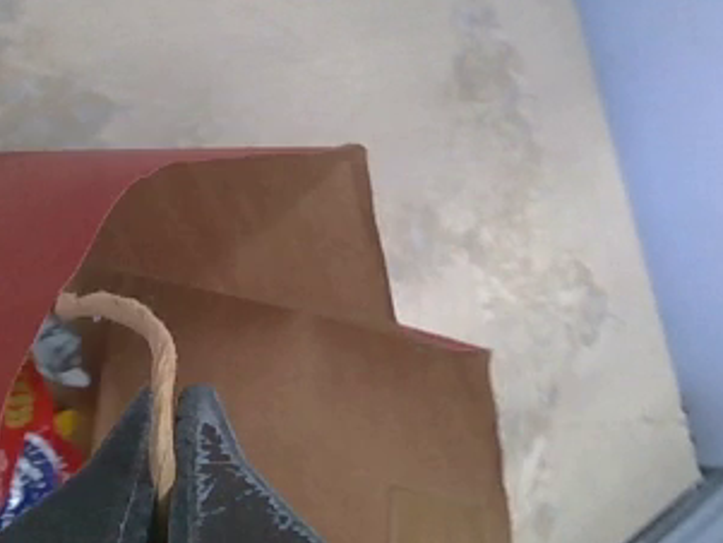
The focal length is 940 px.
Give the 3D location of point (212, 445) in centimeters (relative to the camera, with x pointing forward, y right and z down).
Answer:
(11.3, -1.8, 2.1)

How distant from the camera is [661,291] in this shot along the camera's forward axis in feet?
3.060

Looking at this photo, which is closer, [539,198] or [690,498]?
[539,198]

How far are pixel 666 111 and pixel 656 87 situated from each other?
2.3 cm

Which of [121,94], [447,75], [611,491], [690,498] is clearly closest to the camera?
[121,94]

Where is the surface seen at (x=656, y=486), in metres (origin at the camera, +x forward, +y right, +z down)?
(0.857, 0.253, 0.186)

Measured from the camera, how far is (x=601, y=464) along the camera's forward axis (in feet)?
2.644

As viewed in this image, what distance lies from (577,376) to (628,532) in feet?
0.462

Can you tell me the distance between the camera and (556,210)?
0.801 metres

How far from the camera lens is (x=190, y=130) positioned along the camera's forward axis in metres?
0.563

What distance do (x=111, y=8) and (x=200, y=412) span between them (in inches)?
18.11

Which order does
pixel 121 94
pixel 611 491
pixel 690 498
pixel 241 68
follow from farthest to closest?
pixel 690 498
pixel 611 491
pixel 241 68
pixel 121 94

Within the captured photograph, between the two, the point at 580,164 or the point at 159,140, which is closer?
the point at 159,140

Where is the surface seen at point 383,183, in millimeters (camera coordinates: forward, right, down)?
(669, 14, -62)

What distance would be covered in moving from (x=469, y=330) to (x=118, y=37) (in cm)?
33.7

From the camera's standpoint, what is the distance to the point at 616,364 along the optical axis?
2.742ft

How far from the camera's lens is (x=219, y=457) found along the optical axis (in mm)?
109

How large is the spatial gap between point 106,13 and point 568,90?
443 millimetres

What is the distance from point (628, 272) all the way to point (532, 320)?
146 millimetres

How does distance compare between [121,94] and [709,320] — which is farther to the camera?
[709,320]

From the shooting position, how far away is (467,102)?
0.740 metres

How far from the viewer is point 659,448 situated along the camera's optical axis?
0.863 meters

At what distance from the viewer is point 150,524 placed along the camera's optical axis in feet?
0.297
